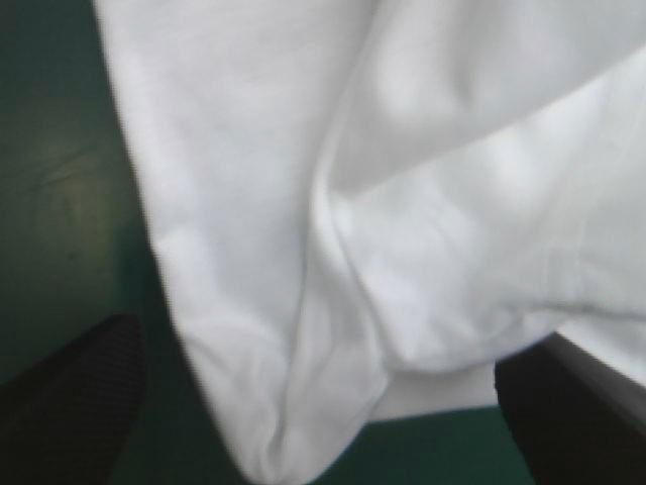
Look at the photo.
Which one is less deep in the scene, the spot at pixel (85, 454) or the spot at pixel (371, 408)? the spot at pixel (85, 454)
the spot at pixel (502, 81) vs the spot at pixel (255, 144), which is further away the spot at pixel (255, 144)
What's the range from the camera to the spot at pixel (247, 438) in meters? around 0.120 m
Depth estimate for the T-shirt @ (404, 201), please. (Unit: meters) around 0.115 m
